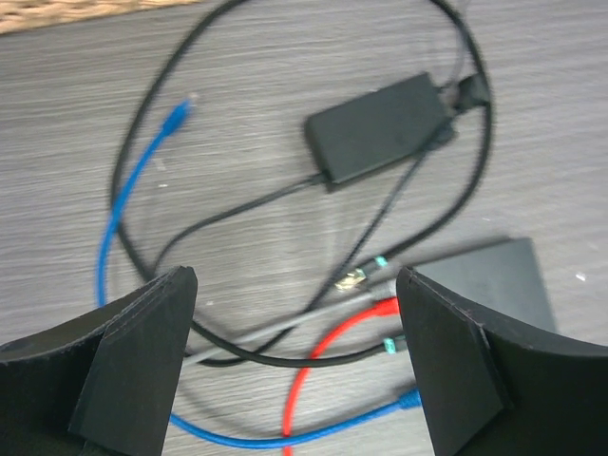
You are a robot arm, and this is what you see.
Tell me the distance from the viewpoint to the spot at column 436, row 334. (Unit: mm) About 105 mm
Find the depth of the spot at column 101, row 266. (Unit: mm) About 277 mm
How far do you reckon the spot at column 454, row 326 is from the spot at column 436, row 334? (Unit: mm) About 13 mm
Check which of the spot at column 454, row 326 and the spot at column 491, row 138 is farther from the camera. The spot at column 491, row 138
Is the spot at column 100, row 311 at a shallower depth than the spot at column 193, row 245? Yes
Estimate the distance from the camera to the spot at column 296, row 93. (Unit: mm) About 315 mm
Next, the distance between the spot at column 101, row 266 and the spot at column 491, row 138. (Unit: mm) About 335 mm
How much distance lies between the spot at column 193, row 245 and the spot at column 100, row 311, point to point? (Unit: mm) About 204 mm
